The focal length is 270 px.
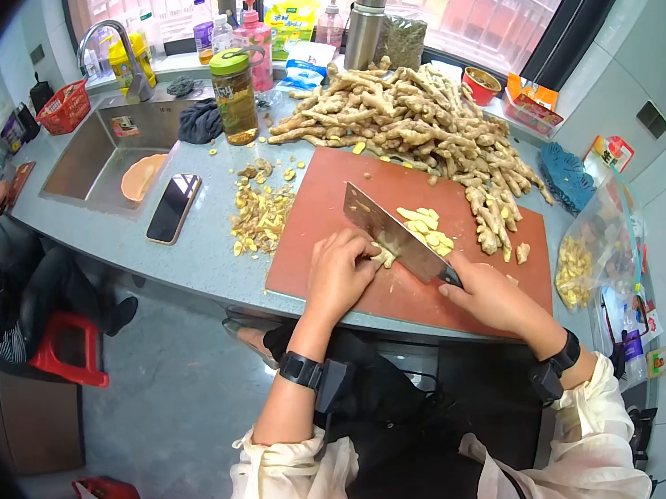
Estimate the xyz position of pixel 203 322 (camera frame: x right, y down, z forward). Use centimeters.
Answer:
(-63.1, 34.6, 118.4)

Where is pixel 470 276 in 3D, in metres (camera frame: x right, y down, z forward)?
(0.164, 0.033, 0.298)

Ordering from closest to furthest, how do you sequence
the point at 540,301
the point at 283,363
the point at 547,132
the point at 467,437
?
the point at 283,363
the point at 467,437
the point at 540,301
the point at 547,132

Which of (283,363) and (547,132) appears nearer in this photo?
(283,363)

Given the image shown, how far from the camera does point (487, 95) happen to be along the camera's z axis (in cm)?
56.5

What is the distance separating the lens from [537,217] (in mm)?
488

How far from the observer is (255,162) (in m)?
0.498

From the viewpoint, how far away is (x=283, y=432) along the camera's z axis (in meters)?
0.282

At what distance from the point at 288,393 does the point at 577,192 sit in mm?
920

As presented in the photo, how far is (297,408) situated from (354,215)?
0.292 meters

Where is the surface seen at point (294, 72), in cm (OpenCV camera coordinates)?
(-10.9, -44.6, 58.4)

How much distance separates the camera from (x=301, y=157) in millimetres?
524

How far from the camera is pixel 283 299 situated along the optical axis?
16.00 inches

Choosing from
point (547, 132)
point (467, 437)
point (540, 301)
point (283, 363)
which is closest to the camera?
point (283, 363)

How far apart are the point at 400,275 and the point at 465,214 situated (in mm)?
192

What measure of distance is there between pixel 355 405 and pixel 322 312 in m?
0.262

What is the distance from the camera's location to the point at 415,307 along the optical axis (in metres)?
0.402

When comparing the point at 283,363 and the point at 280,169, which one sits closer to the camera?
the point at 283,363

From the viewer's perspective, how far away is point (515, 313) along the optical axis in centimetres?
25.7

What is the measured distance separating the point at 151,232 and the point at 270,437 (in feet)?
1.306

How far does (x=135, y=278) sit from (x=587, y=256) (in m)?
1.737

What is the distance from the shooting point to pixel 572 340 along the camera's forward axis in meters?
0.226
